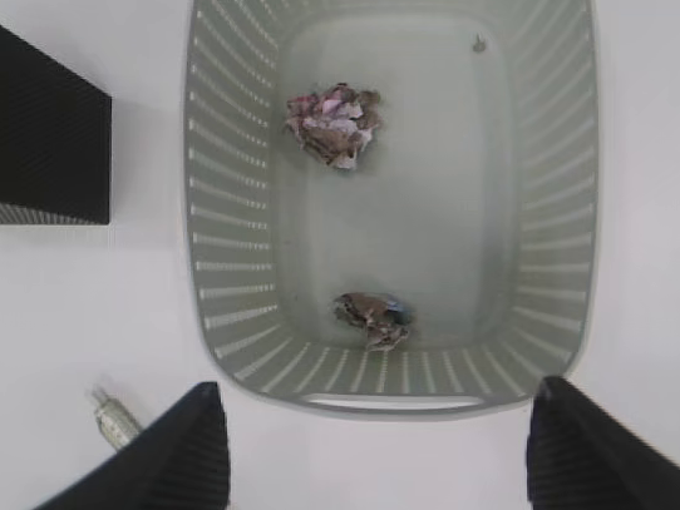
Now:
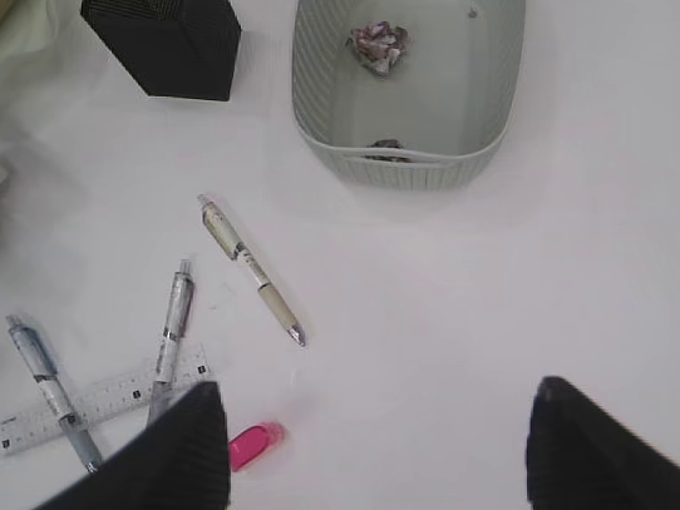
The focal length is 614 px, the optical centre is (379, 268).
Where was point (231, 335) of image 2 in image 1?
out of view
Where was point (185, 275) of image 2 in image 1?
out of view
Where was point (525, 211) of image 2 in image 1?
[585, 372]
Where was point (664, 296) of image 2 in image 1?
out of view
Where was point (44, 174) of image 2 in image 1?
out of view
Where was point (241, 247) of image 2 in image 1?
hidden
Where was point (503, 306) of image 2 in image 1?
out of view
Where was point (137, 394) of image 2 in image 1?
out of view
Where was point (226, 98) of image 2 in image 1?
[105, 220]
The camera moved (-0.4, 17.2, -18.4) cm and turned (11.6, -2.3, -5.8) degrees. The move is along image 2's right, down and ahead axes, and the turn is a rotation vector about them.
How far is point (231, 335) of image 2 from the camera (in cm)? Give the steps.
In image 1: out of view, so can't triangulate
Depth: about 47.1 cm
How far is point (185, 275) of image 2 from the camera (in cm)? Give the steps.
In image 1: out of view, so can't triangulate
Depth: about 47.8 cm
